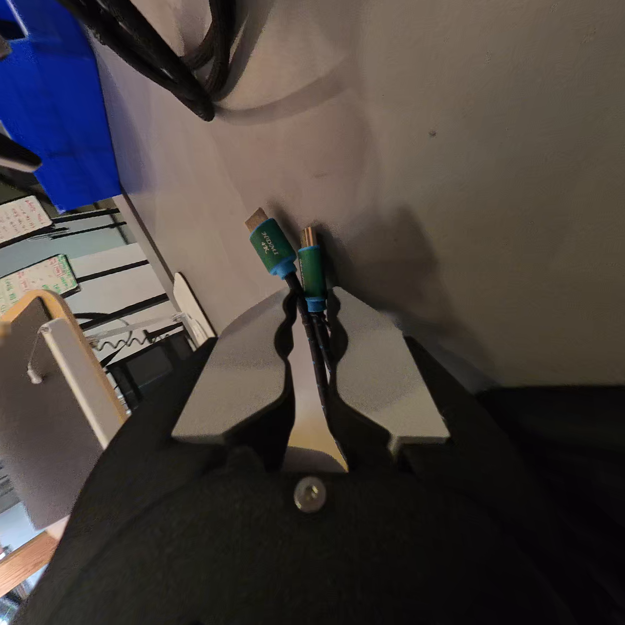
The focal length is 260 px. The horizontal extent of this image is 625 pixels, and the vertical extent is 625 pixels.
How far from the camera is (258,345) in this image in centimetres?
9.0

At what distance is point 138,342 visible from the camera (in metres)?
2.27

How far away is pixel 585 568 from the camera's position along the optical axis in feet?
0.26

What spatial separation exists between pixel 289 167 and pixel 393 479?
0.438ft

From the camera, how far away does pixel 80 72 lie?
0.28 meters

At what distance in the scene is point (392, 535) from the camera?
0.04 m

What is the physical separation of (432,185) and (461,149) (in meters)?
0.01

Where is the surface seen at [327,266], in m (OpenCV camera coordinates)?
(0.008, -0.025, 0.140)

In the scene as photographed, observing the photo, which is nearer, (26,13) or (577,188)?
(577,188)

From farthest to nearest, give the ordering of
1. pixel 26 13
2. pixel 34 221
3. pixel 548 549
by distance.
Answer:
pixel 34 221, pixel 26 13, pixel 548 549

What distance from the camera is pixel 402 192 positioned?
9.3 centimetres

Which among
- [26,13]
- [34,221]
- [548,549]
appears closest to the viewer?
[548,549]

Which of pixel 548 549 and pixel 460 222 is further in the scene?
pixel 460 222

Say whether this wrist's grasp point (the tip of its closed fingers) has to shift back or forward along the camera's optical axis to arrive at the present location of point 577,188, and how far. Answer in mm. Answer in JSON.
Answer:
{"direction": "back", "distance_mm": 82}

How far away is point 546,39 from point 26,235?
1.91 meters

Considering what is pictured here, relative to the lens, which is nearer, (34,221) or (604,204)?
(604,204)

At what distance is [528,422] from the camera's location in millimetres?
80

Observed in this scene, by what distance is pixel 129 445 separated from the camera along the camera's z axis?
61 millimetres

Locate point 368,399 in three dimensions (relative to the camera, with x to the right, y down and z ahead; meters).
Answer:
(0.015, 0.024, 0.071)

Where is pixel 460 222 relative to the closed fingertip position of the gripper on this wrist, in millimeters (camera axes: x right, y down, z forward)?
(46, -18, -60)

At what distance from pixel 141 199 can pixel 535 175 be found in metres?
0.48

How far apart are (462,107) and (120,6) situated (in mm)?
108

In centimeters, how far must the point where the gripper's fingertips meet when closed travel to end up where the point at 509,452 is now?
10.3

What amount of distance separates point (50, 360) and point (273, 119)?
1.487 feet

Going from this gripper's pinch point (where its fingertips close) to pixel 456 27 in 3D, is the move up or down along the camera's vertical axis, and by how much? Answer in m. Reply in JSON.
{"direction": "up", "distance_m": 0.060}

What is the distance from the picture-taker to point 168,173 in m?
0.26

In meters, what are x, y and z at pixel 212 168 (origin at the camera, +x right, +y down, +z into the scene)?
(-0.072, -0.104, 0.189)
